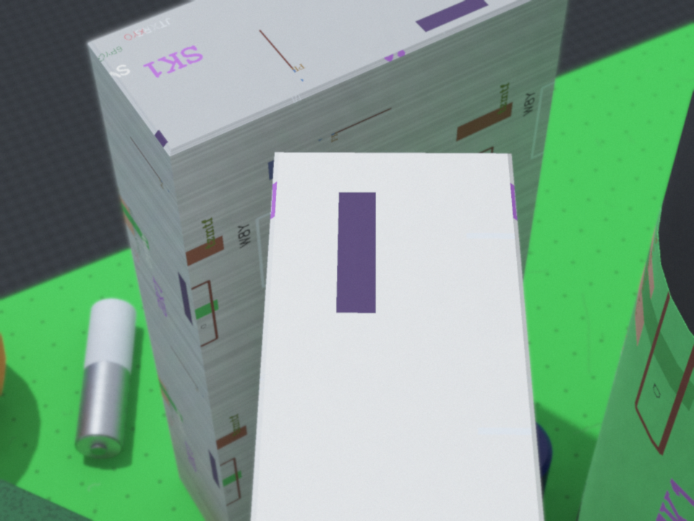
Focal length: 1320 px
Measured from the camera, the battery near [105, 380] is 15.6 inches away.
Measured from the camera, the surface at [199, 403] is 12.4 inches away.
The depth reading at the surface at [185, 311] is 11.2 inches.
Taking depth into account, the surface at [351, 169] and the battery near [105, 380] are 7.7 inches apart.
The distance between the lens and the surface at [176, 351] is 12.3 inches.
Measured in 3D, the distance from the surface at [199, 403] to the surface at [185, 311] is 1.5 inches.
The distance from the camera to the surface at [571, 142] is 18.8 inches.
